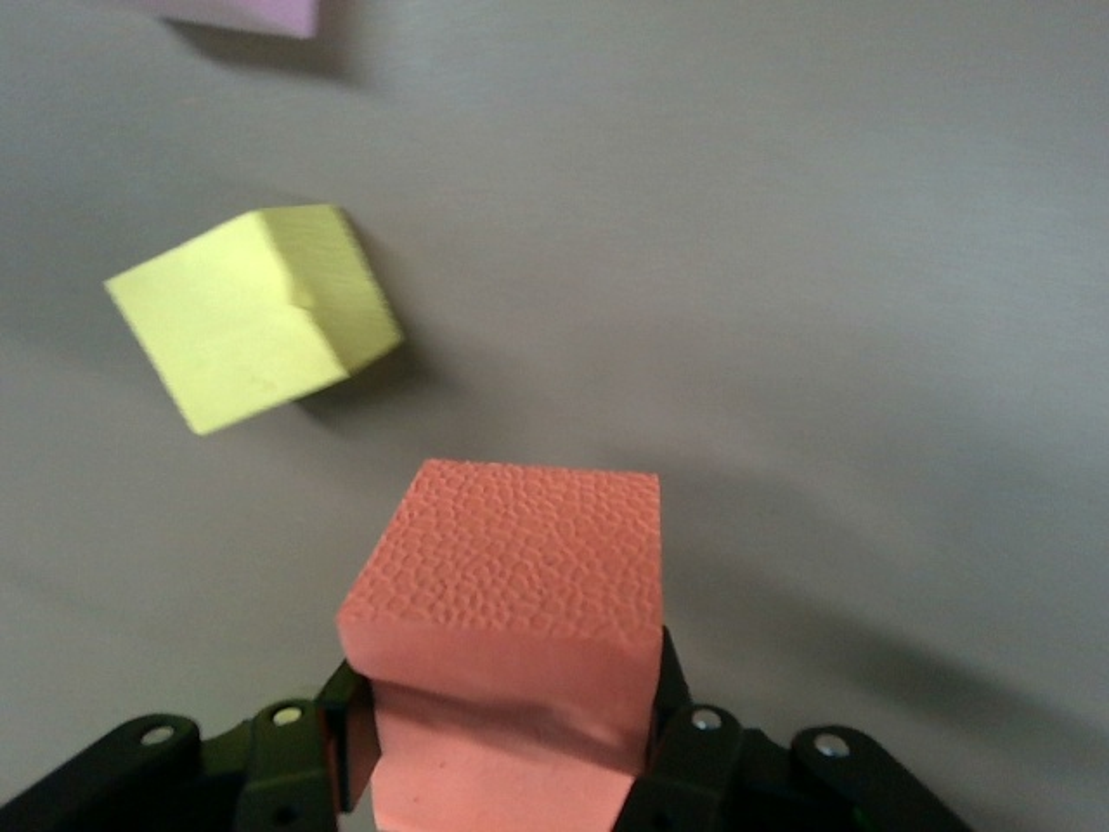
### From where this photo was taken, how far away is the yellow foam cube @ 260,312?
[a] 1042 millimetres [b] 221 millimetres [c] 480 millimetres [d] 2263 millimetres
[b]

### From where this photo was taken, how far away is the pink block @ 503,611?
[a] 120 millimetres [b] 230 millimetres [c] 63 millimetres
[a]

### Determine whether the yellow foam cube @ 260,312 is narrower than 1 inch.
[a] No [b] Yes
[a]

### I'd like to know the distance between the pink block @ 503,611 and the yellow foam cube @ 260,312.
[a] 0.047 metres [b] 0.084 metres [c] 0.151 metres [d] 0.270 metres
[c]

